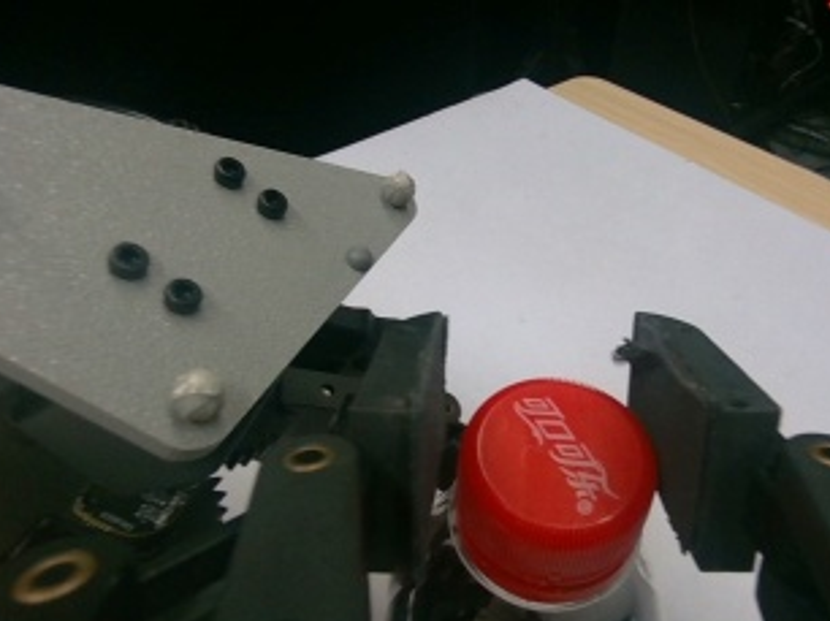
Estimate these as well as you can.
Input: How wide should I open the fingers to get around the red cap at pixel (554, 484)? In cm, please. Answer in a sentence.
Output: The estimated width of the red cap at pixel (554, 484) is 2.7 centimetres.
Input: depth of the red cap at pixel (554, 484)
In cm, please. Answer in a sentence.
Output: From the viewpoint of this photo, the red cap at pixel (554, 484) is 8.0 centimetres away.
